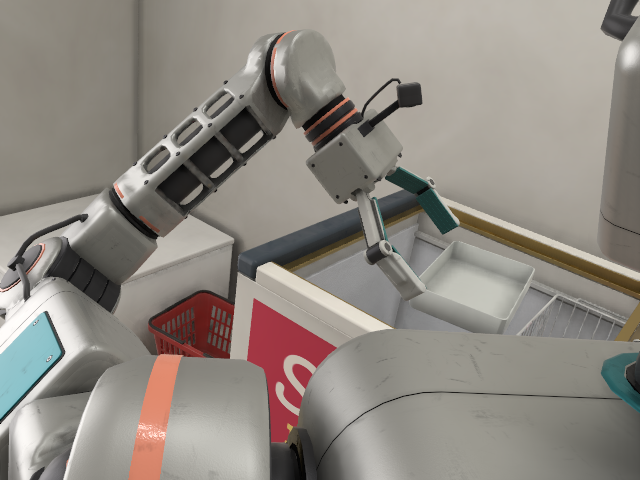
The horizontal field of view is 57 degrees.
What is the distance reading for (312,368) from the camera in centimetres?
110.8

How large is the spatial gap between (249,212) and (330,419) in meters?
1.929

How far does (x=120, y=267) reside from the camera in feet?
1.995

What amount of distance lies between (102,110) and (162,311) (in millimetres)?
883

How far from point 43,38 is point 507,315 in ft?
5.936

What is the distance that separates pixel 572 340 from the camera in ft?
1.199

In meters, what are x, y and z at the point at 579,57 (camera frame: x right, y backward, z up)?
(0.596, -1.360, 0.419)

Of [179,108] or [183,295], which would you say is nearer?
[183,295]

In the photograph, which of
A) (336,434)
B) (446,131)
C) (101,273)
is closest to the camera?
(336,434)

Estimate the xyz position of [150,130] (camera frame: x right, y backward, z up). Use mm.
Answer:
(-699, -2444, 452)

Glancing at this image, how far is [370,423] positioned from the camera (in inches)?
10.74

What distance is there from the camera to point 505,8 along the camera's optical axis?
56.44 inches

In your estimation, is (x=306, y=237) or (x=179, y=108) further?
(x=179, y=108)

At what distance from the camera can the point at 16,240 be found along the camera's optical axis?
200.0 cm

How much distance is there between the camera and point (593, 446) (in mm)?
255

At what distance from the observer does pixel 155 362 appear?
297 mm

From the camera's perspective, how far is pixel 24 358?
1.356 ft

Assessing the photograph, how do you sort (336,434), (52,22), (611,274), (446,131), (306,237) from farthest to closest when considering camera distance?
(52,22)
(446,131)
(611,274)
(306,237)
(336,434)

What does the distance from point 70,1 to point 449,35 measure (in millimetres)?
1357

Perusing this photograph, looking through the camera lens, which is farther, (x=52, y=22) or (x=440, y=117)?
(x=52, y=22)

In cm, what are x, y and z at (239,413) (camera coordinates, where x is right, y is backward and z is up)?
(-3.6, -26.5, -7.8)

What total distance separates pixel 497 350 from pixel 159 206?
39.5 cm

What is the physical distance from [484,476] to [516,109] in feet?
4.562
